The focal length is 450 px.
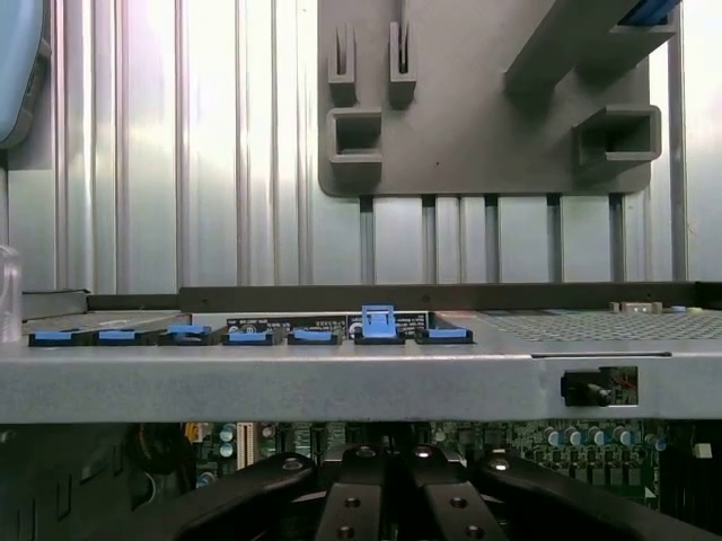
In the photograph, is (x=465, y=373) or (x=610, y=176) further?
(x=610, y=176)

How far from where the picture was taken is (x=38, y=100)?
0.938 feet

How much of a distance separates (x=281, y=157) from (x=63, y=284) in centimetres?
16.3

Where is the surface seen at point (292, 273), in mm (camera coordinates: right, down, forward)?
(-43, -1, 284)

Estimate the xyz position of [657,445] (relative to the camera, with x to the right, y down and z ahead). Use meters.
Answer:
(0.170, 0.097, 0.251)

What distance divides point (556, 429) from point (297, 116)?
0.249 m

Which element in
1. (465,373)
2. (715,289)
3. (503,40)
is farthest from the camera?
(503,40)

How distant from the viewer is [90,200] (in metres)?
0.286

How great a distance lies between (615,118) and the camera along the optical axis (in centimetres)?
24.3

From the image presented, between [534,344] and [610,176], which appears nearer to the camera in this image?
[534,344]

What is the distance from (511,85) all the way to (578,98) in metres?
0.044

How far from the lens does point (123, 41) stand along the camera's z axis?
28.7 cm

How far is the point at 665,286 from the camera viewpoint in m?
0.263

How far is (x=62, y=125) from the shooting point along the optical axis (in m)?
0.286

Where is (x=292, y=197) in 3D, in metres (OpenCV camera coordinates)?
(-0.043, -0.050, 0.285)

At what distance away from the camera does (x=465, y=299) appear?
267 mm

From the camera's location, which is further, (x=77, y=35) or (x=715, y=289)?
(x=77, y=35)

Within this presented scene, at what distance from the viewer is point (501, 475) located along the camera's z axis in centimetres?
9.5

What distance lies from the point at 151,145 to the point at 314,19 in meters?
0.134

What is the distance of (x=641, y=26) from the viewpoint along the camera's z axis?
0.788 ft

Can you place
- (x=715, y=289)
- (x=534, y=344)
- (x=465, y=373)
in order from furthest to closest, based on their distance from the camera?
(x=715, y=289), (x=534, y=344), (x=465, y=373)

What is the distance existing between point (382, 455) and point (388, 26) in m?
0.263

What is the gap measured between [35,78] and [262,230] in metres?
0.170
